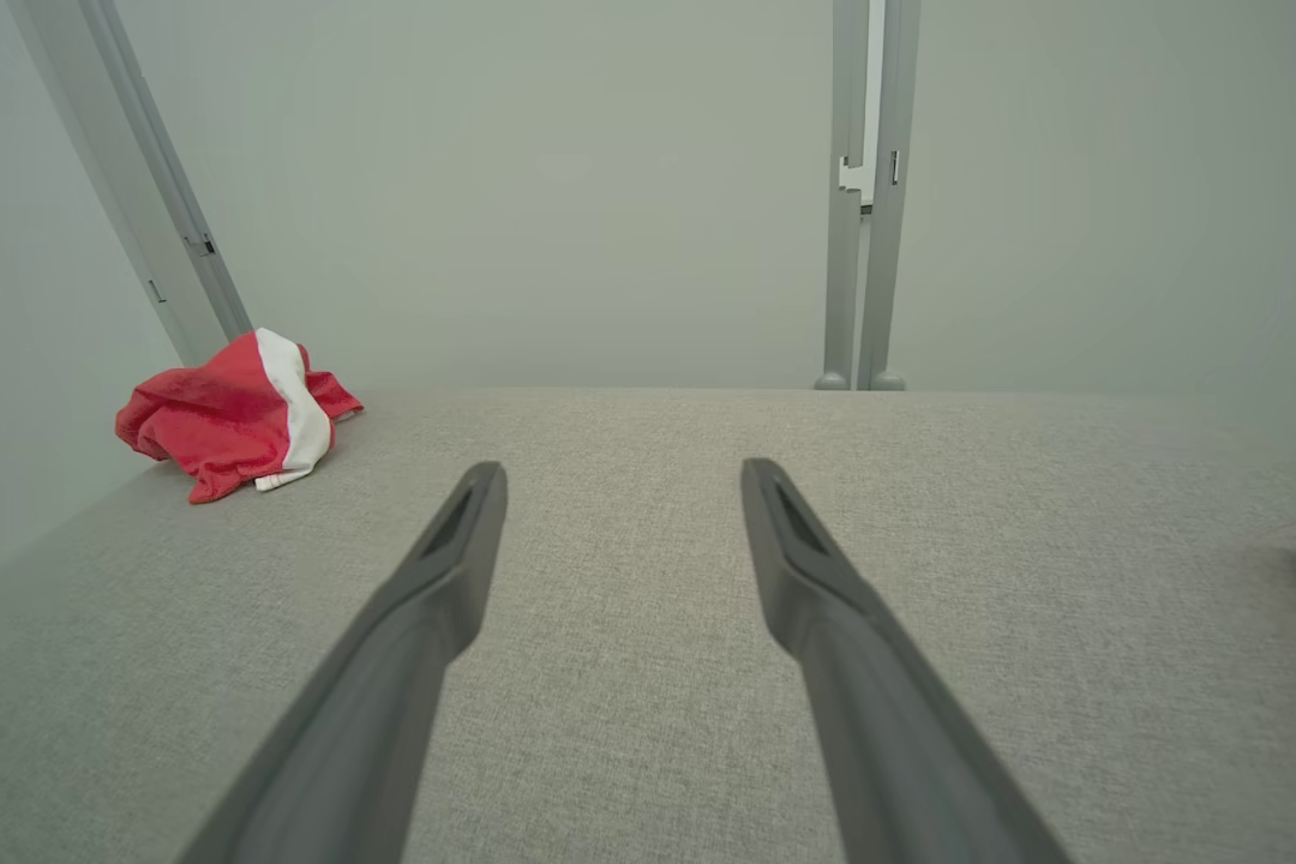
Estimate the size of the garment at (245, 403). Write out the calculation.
Real span ≈ 13.7 cm
Endpoints: (185, 471), (298, 346)
Apparent span = √((298 - 185)² + (471 - 346)²) = 169 px
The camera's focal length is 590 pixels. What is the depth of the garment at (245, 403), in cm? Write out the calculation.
Distance = focal length × real span / apparent span = 590 × 13.7 / 169 = 47.8 cm
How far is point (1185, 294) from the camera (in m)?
0.606
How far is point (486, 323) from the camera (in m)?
0.901
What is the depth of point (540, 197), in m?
0.778
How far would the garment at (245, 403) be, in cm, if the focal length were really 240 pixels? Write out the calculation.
Distance = focal length × real span / apparent span = 240 × 13.7 / 169 = 19.5 cm
